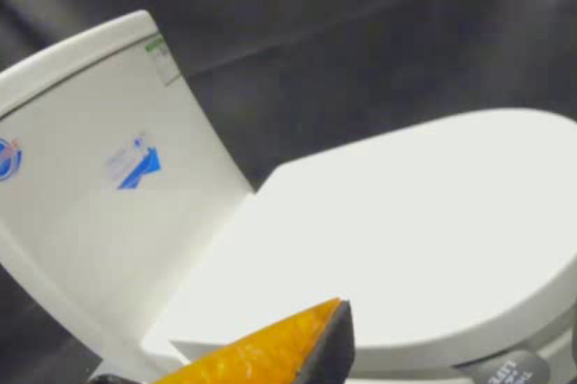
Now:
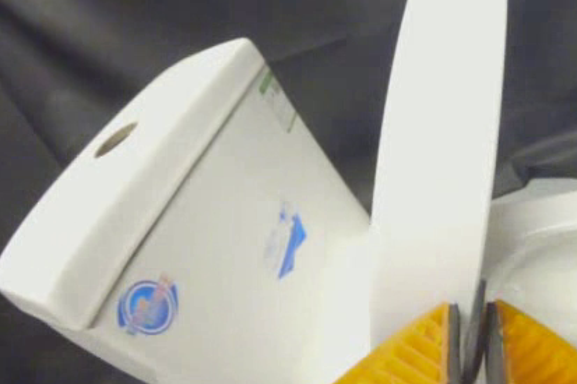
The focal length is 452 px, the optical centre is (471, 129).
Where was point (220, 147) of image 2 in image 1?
[94, 78]
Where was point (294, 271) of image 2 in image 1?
[136, 189]
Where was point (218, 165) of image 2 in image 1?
[89, 89]
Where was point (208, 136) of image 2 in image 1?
[87, 67]
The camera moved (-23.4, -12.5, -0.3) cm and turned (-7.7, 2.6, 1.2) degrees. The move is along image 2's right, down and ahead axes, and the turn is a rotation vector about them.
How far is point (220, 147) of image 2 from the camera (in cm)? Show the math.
Match in image 1: (94, 78)
Lens distortion: too large to triangulate
Depth by eye ≈ 34.8 cm
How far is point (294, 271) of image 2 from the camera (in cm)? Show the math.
Match in image 1: (136, 189)
Lens distortion: too large to triangulate
Depth by eye ≈ 40.1 cm
